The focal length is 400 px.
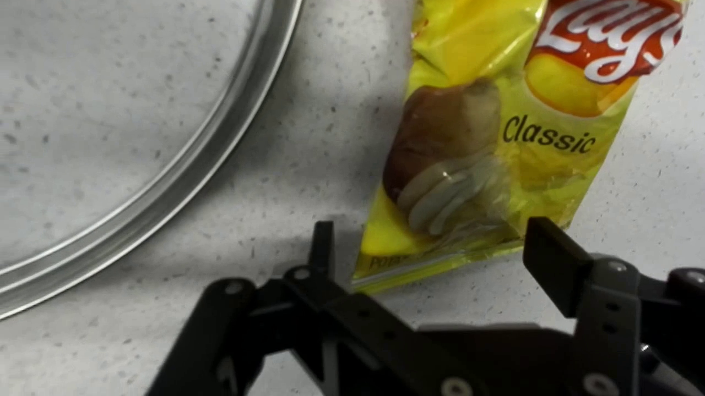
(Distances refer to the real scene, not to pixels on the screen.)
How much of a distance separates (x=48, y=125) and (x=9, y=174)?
0.020 metres

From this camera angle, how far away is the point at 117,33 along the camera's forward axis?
0.118 metres

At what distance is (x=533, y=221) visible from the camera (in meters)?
0.157

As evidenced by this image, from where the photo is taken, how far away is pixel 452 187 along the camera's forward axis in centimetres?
13.7

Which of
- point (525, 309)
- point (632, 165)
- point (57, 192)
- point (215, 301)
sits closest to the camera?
point (215, 301)

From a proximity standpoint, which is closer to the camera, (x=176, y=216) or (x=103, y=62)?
(x=103, y=62)

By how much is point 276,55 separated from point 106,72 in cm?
5.1

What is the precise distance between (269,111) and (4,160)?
8.0cm

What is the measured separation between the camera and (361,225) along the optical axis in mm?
186

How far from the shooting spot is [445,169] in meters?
0.134

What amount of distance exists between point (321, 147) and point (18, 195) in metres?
0.100

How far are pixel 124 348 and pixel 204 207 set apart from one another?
7.1 centimetres

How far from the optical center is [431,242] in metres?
0.152

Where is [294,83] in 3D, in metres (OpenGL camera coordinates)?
(-0.022, 0.040, -0.145)

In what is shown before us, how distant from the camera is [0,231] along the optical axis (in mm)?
128

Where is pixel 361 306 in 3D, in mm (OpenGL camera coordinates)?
(1, -27, -95)

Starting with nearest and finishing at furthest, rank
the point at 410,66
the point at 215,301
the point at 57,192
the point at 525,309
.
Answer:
1. the point at 215,301
2. the point at 57,192
3. the point at 410,66
4. the point at 525,309

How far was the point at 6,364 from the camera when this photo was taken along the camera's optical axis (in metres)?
0.149

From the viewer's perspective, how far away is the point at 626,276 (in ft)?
0.366

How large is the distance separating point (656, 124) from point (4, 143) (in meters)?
0.309

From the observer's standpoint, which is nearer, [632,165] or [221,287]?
[221,287]

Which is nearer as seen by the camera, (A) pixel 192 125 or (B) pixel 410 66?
(A) pixel 192 125

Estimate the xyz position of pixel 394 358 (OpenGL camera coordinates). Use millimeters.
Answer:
(7, -32, -77)
